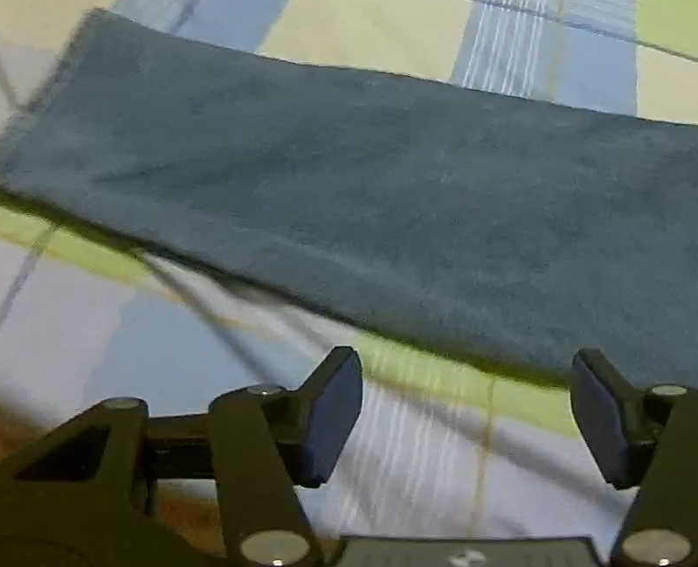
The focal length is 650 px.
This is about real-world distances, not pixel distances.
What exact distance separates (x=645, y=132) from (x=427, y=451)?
26.7cm

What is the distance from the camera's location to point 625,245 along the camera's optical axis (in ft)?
1.27

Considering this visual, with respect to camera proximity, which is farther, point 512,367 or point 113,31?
point 113,31

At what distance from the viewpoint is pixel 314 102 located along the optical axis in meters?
0.44

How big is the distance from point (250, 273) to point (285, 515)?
305 mm

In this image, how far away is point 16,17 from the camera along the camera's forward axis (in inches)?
19.29

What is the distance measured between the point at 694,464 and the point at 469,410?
0.27 m

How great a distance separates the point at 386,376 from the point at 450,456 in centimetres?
5.4

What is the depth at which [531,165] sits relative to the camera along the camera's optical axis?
414 mm

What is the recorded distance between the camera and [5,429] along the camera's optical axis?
356 millimetres

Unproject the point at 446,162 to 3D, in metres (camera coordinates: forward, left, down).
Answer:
(0.415, -0.060, -0.076)

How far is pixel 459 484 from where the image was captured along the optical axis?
0.33m

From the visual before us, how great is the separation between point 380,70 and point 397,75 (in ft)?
0.04

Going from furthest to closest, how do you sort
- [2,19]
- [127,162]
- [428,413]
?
[2,19], [127,162], [428,413]

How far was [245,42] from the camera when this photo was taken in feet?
1.58

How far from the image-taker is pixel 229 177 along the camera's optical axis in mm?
409

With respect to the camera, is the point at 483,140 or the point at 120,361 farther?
the point at 483,140

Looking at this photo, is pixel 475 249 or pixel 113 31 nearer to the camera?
pixel 475 249

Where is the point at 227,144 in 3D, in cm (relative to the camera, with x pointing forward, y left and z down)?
(42.1, 7.9, -8.6)

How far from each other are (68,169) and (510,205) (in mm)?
282

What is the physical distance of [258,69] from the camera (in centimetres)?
45.8

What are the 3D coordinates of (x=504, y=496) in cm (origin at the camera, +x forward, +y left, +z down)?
(32.6, -7.5, 11.0)

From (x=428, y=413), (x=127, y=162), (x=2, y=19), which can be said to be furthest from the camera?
(x=2, y=19)
